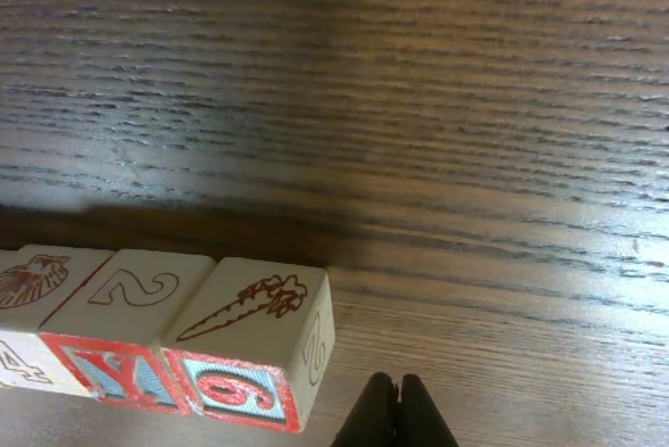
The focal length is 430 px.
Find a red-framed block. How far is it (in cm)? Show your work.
Position in the image: (236, 390)
Edge pixels: (178, 381), (294, 402)
Apparent span = √((294 - 178)² + (402 - 381)²) = 118 px
True span ≈ 2.9 cm
Distance from the camera = focal length × true span / apparent span = 430 × 2.9 / 118 = 10.6 cm
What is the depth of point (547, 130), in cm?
7.9
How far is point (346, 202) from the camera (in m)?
0.097
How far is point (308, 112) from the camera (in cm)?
8.5
